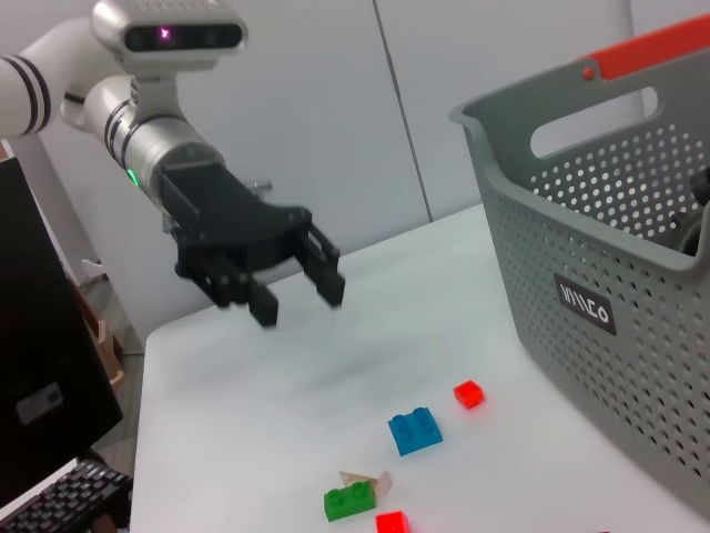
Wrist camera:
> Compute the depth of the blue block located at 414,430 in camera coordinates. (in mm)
477 mm.
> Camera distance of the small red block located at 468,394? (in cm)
49.0 cm.
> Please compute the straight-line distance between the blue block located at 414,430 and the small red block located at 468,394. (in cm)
4.8 cm.
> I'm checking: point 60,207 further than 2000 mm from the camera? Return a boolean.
True
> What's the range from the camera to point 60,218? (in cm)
314.9 cm.
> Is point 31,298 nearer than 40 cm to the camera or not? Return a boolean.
False
